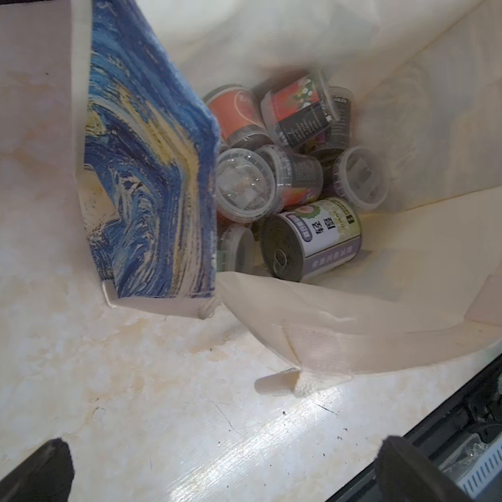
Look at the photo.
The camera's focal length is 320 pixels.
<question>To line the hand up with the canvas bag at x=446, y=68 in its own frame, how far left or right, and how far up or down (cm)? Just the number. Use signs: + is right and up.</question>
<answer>21.1, 11.5</answer>
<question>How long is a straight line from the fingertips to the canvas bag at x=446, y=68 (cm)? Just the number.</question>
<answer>37.5</answer>
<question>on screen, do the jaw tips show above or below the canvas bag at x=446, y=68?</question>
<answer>below</answer>
